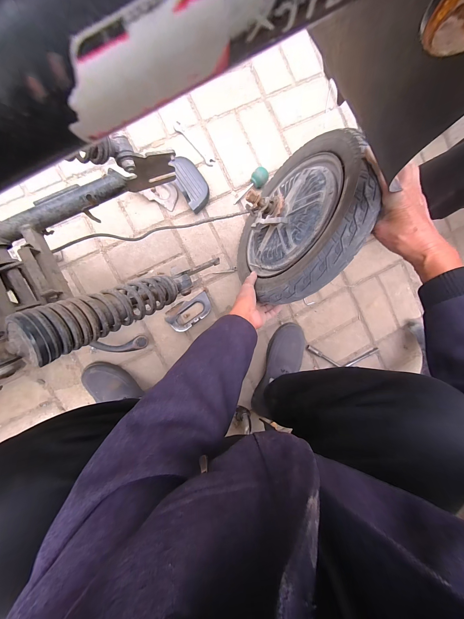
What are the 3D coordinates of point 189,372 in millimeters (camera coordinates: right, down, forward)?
(-56, 83, 295)

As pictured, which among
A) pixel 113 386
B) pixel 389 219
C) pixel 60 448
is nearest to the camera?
pixel 60 448

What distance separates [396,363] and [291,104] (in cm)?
86.3

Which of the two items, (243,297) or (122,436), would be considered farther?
(243,297)

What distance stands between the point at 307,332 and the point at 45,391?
77.2 cm

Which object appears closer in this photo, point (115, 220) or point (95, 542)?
point (95, 542)

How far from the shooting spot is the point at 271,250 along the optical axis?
47.3 cm

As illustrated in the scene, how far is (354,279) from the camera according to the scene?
70.6 cm

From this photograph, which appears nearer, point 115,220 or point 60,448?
point 60,448

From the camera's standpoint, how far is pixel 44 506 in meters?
0.191

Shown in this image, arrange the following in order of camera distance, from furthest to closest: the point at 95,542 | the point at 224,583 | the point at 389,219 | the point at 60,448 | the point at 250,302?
the point at 250,302 → the point at 389,219 → the point at 60,448 → the point at 95,542 → the point at 224,583

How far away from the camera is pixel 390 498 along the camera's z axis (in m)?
0.193

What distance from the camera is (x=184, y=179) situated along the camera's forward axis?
603 millimetres

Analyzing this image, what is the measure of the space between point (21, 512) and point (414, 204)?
0.554m

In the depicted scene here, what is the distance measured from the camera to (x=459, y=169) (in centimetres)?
42.6

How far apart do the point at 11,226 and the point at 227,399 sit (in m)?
0.424

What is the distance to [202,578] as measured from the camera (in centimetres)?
11.7

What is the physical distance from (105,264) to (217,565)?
0.661 meters

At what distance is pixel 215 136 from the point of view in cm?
64.0

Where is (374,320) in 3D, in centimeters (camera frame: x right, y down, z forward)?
(45.4, 3.6, 71.6)

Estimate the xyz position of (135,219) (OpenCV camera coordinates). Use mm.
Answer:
(-270, -251, 628)

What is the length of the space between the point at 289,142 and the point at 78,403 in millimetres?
969

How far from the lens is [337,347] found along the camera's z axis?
708mm
